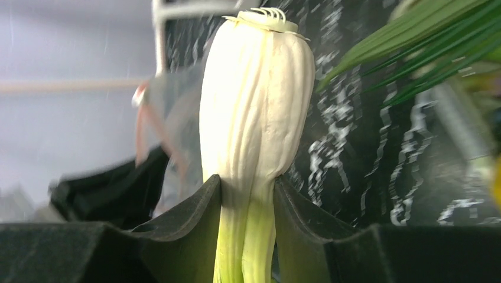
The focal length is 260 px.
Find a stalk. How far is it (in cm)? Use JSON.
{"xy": [257, 100], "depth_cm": 12.1}
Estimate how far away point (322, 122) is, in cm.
39.6
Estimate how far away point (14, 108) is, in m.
0.604
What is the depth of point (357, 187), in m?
0.371
